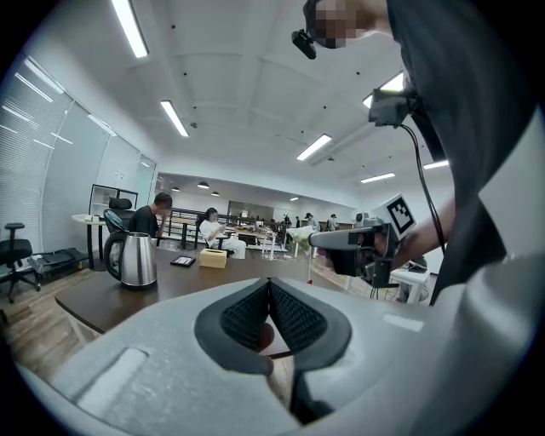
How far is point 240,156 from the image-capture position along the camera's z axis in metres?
4.009

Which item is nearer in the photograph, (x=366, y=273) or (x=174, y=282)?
(x=366, y=273)

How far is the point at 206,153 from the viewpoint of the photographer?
3718 mm

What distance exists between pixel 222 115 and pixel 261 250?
4315mm

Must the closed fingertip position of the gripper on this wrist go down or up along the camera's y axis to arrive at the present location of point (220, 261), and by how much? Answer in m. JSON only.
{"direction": "down", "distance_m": 0.238}

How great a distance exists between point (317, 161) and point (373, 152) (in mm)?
1885

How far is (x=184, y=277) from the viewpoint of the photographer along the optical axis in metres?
0.534

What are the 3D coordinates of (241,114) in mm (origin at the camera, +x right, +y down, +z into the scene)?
(-763, -2705, 2865)

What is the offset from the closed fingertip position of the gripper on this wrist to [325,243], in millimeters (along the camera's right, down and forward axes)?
(82, -9, 86)

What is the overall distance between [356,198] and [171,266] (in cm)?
662.2

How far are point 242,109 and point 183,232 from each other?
11.621 ft

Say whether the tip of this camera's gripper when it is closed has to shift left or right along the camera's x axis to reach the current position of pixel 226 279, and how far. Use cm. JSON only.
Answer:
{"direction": "left", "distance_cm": 23.8}

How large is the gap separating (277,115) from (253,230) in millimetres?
2972

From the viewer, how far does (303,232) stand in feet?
0.762

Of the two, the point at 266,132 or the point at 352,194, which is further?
the point at 352,194

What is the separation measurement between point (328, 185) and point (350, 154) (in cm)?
160.1

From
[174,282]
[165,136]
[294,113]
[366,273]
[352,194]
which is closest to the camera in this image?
[366,273]

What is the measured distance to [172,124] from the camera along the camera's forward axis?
2.758 m

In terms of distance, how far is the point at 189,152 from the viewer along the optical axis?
356.6cm

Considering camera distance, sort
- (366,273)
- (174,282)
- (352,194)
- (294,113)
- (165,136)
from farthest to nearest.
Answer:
1. (352,194)
2. (165,136)
3. (294,113)
4. (174,282)
5. (366,273)

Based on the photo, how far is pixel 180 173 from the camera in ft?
11.587

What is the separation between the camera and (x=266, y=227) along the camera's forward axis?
3.319 m

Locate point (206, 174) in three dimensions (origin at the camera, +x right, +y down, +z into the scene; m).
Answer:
(-2.016, -1.300, 3.741)

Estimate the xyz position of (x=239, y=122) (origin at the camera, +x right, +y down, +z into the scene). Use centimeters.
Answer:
(-86.7, -268.0, 314.9)

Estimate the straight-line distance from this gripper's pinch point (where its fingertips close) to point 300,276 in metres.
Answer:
0.804

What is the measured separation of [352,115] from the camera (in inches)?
85.71

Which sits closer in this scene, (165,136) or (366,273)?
(366,273)
